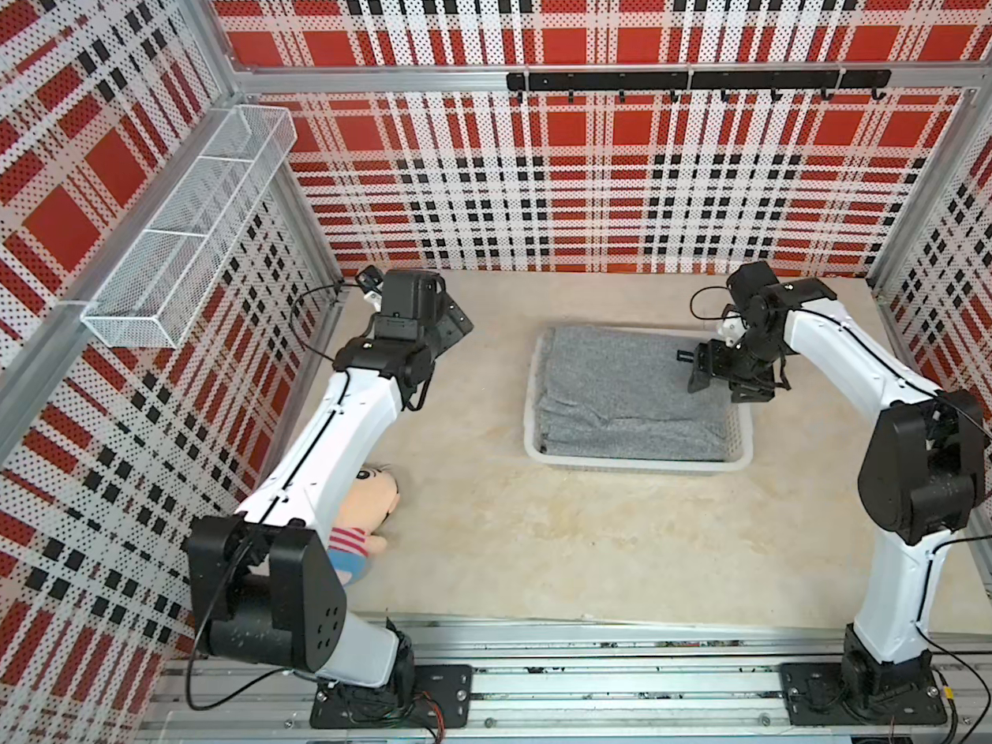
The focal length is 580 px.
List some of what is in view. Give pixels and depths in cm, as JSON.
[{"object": "white wire mesh shelf", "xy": [155, 295], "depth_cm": 70.1}, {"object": "black hook rail", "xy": [569, 83], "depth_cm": 89.8}]
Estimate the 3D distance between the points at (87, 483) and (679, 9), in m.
0.977
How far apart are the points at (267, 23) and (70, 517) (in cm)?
70.8
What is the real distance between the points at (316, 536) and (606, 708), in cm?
49.5
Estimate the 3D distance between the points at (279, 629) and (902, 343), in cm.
117.8
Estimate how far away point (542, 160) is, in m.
1.067
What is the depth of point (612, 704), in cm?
75.1
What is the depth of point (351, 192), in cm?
111.1
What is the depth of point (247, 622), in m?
0.439
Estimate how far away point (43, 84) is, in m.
0.609
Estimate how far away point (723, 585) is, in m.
0.846
